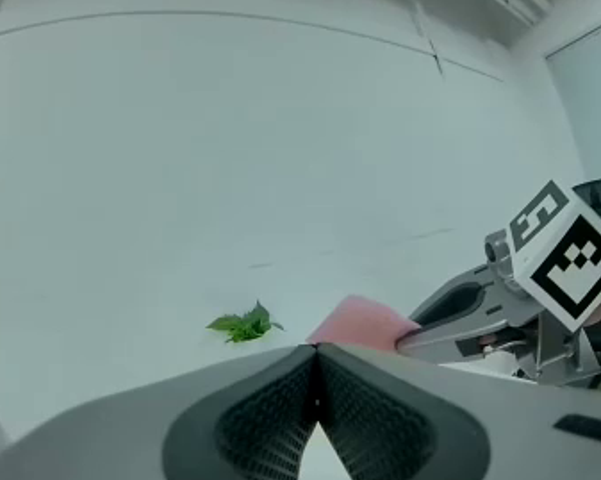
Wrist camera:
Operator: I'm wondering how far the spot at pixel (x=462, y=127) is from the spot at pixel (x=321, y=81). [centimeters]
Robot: 95.3 cm
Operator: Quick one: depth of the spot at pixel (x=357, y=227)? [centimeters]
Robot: 108.7 cm
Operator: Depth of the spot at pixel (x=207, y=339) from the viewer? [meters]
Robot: 0.857 m
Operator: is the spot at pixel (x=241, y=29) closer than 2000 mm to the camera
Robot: yep
